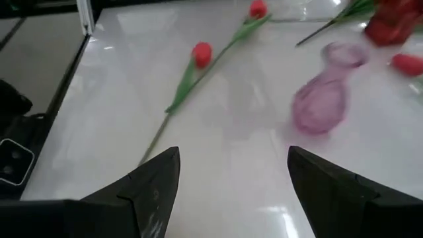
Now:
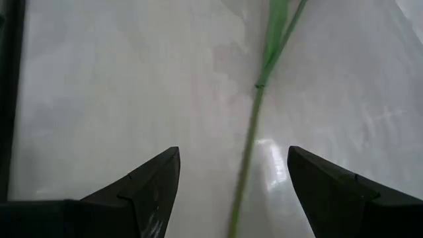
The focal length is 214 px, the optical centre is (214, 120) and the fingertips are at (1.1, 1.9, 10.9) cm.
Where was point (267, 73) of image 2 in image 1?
[175, 106]
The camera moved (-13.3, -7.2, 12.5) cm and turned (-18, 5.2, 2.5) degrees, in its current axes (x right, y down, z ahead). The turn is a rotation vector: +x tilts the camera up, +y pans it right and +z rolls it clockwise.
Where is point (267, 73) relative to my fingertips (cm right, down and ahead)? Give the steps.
Same point in image 1: (175, 106)
Lens distortion: small
With the camera's turn undone = (175, 106) rotated by (18, -5.2, -2.5) degrees = (148, 36)
Parallax in x = 148 - 267 = -119 px
Pixels from centre = 148 - 214 = -66 px
Depth = (focal length * move right - pixels from centre * move ahead) / parallax = (214 * (-13.3) - (-66) * 12.5) / (-119) = (-2846.2 - (-825)) / (-119) = -2021.2 / (-119) = 17.0 cm
Right of the camera = (x - centre x) * depth / focal length = (267 - 214) * 17.0 / 214 = 4.2 cm
Down from the camera = (y - centre y) * depth / focal length = (73 - 120) * 17.0 / 214 = -3.7 cm
Offset = (right, down, depth) - fingertips = (4.2, -3.7, 17.0) - (1.1, 1.9, 10.9) = (3.1, -5.6, 6.1) cm
If I closed now, would that point be between the fingertips? no
